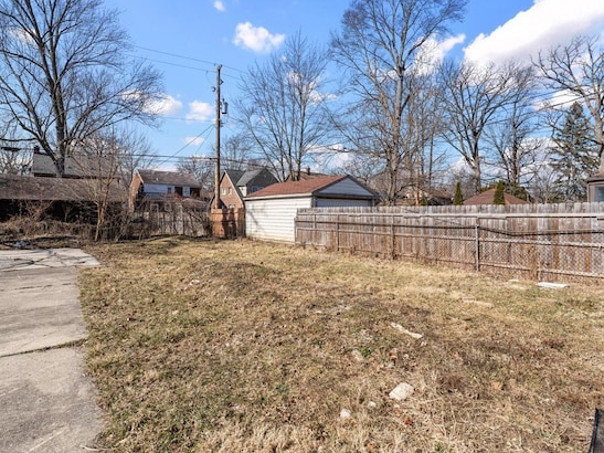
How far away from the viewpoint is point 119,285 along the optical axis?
6.18m

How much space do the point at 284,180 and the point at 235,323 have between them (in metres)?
23.0

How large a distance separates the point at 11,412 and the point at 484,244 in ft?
27.5

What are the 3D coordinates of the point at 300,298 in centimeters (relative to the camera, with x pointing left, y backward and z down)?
(2, -524, 116)

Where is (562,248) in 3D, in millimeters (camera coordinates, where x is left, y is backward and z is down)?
(-5223, -6585, 431)

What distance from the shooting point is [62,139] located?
19090 mm

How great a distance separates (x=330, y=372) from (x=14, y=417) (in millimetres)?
2291

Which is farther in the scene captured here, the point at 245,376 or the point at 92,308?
the point at 92,308

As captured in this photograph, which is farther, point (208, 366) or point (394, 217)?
point (394, 217)

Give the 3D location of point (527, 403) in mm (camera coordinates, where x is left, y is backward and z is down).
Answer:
(-1627, -2381, 1279)

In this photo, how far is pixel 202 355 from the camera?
323cm

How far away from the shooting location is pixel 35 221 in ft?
47.2

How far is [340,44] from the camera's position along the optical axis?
56.5 feet

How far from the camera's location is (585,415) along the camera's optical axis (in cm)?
222

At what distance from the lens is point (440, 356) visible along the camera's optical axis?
3138mm

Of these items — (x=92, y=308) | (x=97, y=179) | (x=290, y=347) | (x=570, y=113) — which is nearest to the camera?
(x=290, y=347)

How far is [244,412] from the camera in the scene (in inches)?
89.9

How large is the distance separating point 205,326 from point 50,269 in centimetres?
618

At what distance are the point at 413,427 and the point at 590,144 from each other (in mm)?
31205

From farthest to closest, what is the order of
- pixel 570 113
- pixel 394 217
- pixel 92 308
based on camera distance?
pixel 570 113
pixel 394 217
pixel 92 308

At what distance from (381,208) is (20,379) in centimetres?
898

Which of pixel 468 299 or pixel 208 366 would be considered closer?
pixel 208 366

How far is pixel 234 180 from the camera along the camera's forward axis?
1390 inches
